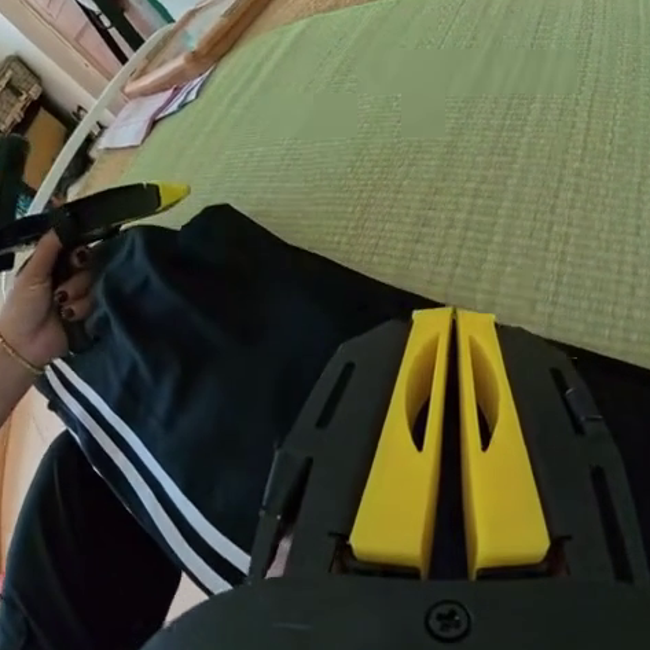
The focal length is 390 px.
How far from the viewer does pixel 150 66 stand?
1.10 m

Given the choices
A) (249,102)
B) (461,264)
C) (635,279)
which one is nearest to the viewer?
(635,279)

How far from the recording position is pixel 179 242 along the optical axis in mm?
556

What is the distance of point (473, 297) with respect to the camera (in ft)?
1.04

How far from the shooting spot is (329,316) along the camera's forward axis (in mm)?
353

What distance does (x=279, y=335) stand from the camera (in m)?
0.38

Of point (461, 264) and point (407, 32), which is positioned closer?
point (461, 264)

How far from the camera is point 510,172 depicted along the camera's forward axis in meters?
0.34

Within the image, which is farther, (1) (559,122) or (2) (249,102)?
(2) (249,102)

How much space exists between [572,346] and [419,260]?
0.557ft

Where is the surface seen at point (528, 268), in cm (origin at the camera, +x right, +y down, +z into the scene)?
(17.2, -5.0, 29.5)

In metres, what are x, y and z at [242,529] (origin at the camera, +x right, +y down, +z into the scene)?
(-0.087, 0.186, 0.338)

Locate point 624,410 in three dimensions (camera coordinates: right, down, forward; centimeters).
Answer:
(20.6, 6.3, 21.0)

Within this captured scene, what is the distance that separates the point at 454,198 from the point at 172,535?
0.46 meters

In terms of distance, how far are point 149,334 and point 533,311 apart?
470 millimetres

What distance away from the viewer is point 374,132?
46.7 cm

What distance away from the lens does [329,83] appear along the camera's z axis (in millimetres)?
575

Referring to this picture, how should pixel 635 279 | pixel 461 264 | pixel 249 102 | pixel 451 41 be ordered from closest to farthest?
pixel 635 279
pixel 461 264
pixel 451 41
pixel 249 102

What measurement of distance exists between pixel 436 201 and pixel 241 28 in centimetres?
95.8

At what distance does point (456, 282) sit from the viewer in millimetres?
331

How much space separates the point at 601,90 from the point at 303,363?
435 mm

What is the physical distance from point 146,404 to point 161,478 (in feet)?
0.33

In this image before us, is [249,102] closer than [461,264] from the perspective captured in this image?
No
